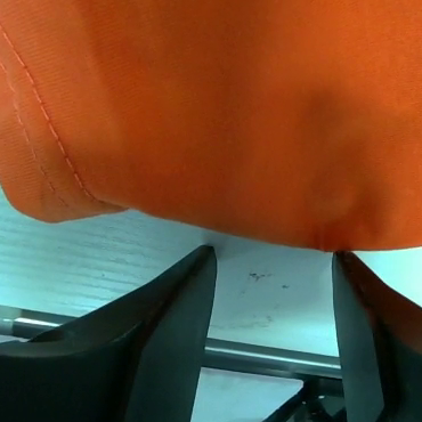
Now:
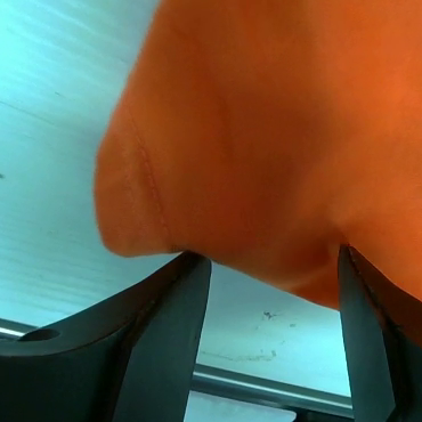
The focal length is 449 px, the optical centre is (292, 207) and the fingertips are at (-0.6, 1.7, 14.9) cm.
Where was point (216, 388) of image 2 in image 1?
[213, 360]
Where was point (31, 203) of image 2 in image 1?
out of view
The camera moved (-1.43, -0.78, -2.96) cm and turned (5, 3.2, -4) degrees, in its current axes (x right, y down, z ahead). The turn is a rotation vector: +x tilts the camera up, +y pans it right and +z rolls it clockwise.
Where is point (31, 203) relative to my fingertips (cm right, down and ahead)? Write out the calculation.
Match in image 1: out of view, so can't triangulate
Depth: about 13.9 cm
Right of the camera = (x - centre x) * depth / focal length = (31 - 292) * 13.9 / 449 = -8.1 cm
Down from the camera = (y - centre y) * depth / focal length = (203 - 207) * 13.9 / 449 = -0.1 cm
Offset = (right, down, depth) - fingertips = (-8.1, -0.1, 13.9) - (-0.6, 1.7, 14.9) = (-7.5, -1.8, -1.0) cm
Would closing now pinch that exact spot? no
